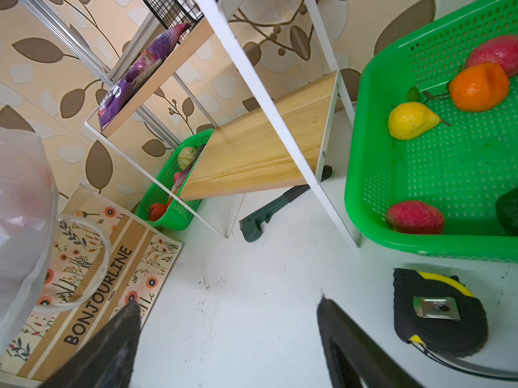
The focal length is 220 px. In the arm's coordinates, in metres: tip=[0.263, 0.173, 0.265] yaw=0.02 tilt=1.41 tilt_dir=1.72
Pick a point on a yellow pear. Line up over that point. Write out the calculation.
Yellow pear: at (411, 120)
Spot straight below the gripper: below the picture
Gap right in the picture ≈ 0.204 m
Gap up in the picture ≈ 0.275 m
Picture right, in the arm's axes = (cos(yaw), sin(yaw)) = (cos(0.02), sin(0.02)) = (1.000, 0.020)
Picture up, in the arm's axes = (-sin(yaw), cos(yaw)) = (-0.020, 1.000)
Move = gap right × picture right + gap up × picture up = 0.204 × (1.000, 0.020) + 0.275 × (-0.020, 1.000) = (0.198, 0.279) m
New position = tip + move = (0.263, 0.173) + (0.198, 0.279) = (0.461, 0.452) m
Distance to move = √(0.198² + 0.279²) = 0.342 m
Lined up before the move (within 0.02 m)? 0.342 ≥ 0.02, so no
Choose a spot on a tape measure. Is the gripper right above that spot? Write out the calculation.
Tape measure: at (439, 312)
Spot straight below the gripper: below the picture
Gap right in the picture ≈ 0.088 m
Gap up in the picture ≈ 0.049 m
Picture right, in the arm's axes = (cos(yaw), sin(yaw)) = (cos(0.02), sin(0.02)) = (1.000, 0.020)
Picture up, in the arm's axes = (-sin(yaw), cos(yaw)) = (-0.020, 1.000)
Move = gap right × picture right + gap up × picture up = 0.088 × (1.000, 0.020) + 0.049 × (-0.020, 1.000) = (0.087, 0.051) m
New position = tip + move = (0.263, 0.173) + (0.087, 0.051) = (0.350, 0.224) m
Distance to move = √(0.087² + 0.051²) = 0.101 m
Lined up (within 0.02 m)? 0.101 ≥ 0.02, so no
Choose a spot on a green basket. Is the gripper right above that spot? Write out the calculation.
Green basket: at (361, 188)
Spot straight below the gripper: below the picture
Gap right in the picture ≈ 0.089 m
Gap up in the picture ≈ 0.171 m
Picture right, in the arm's axes = (cos(yaw), sin(yaw)) = (cos(0.02), sin(0.02)) = (1.000, 0.020)
Picture up, in the arm's axes = (-sin(yaw), cos(yaw)) = (-0.020, 1.000)
Move = gap right × picture right + gap up × picture up = 0.089 × (1.000, 0.020) + 0.171 × (-0.020, 1.000) = (0.086, 0.173) m
New position = tip + move = (0.263, 0.173) + (0.086, 0.173) = (0.349, 0.346) m
Distance to move = √(0.086² + 0.173²) = 0.193 m
Lined up (within 0.02 m)? 0.193 ≥ 0.02, so no
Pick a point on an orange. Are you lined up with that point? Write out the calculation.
Orange: at (478, 87)
Spot straight below the gripper: below the picture
Gap right in the picture ≈ 0.278 m
Gap up in the picture ≈ 0.261 m
Picture right, in the arm's axes = (cos(yaw), sin(yaw)) = (cos(0.02), sin(0.02)) = (1.000, 0.020)
Picture up, in the arm's axes = (-sin(yaw), cos(yaw)) = (-0.020, 1.000)
Move = gap right × picture right + gap up × picture up = 0.278 × (1.000, 0.020) + 0.261 × (-0.020, 1.000) = (0.273, 0.267) m
New position = tip + move = (0.263, 0.173) + (0.273, 0.267) = (0.536, 0.440) m
Distance to move = √(0.273² + 0.267²) = 0.382 m
Lined up (within 0.02 m)? 0.382 ≥ 0.02, so no
